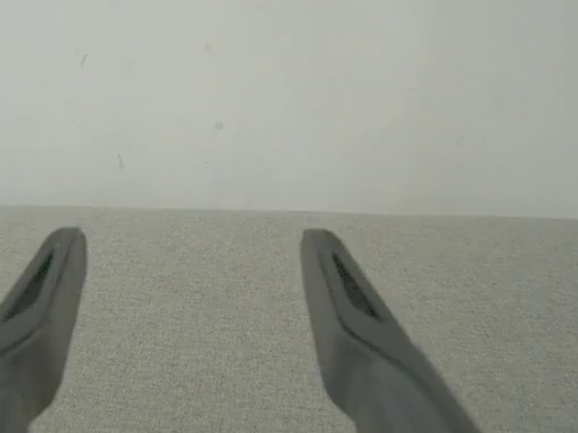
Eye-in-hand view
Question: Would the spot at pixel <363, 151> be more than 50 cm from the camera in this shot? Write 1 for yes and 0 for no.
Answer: 1

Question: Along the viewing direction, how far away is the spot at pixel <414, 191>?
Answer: 68.1 cm

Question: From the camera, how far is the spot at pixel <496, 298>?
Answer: 41.2 cm

